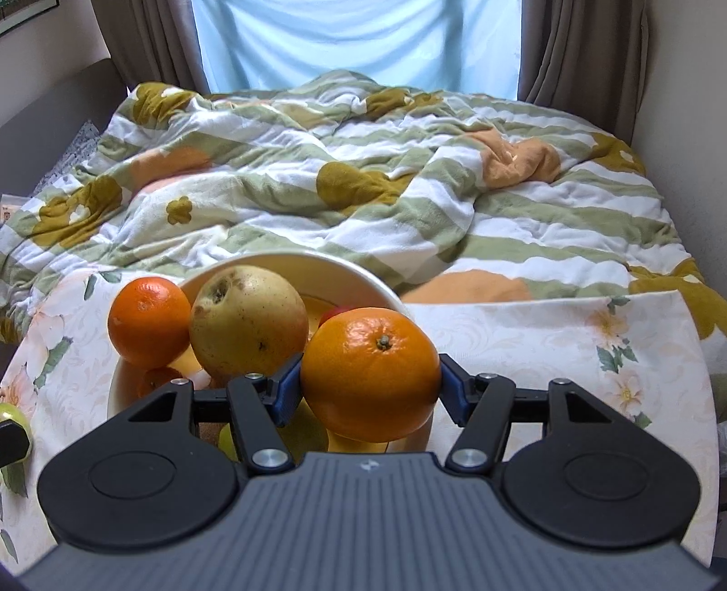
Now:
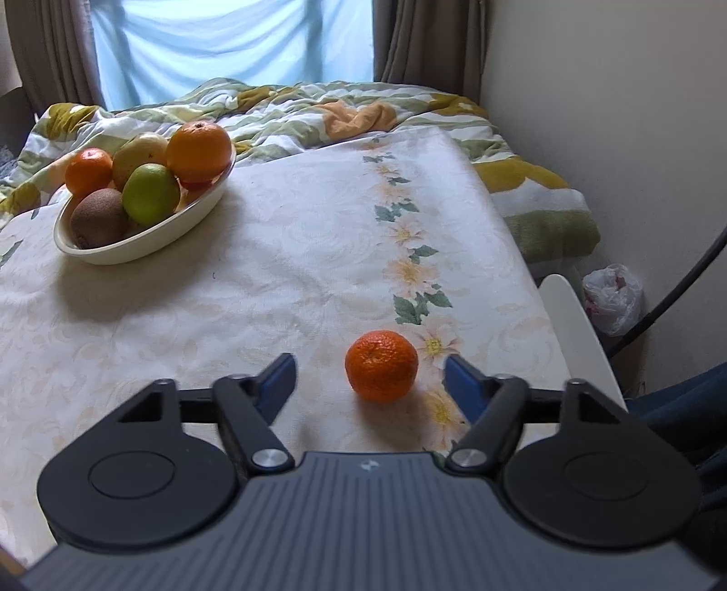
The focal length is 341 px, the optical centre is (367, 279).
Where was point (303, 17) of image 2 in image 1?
[441, 11]
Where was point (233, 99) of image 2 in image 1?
[361, 101]
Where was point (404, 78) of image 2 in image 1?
[552, 101]
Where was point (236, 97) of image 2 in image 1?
[364, 99]
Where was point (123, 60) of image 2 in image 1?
[228, 37]
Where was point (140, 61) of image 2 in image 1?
[248, 39]
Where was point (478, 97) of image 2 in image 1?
[631, 138]
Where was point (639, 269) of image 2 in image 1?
out of view
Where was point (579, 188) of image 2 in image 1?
out of view
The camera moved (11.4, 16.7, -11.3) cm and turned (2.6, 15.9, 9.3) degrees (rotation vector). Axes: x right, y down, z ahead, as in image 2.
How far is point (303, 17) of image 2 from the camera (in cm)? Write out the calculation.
Match in image 1: (441, 11)
Lens distortion: too large to triangulate
Depth ≈ 109.4 cm
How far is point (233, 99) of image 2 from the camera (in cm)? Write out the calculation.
Match in image 1: (361, 101)
Lens distortion: too large to triangulate
Depth ≈ 95.5 cm
